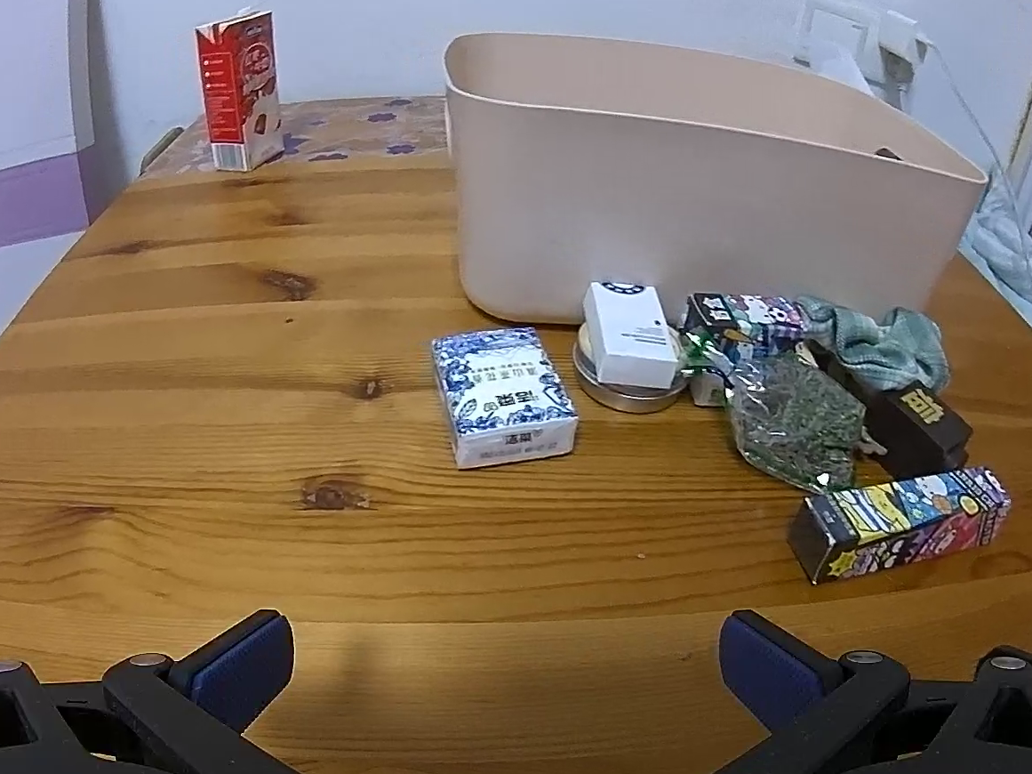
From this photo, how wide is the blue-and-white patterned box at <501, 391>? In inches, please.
1.9 in

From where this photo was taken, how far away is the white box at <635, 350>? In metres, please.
0.259 m

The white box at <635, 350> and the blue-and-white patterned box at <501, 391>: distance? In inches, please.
2.2 in

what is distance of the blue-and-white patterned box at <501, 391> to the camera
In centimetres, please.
26.0 cm

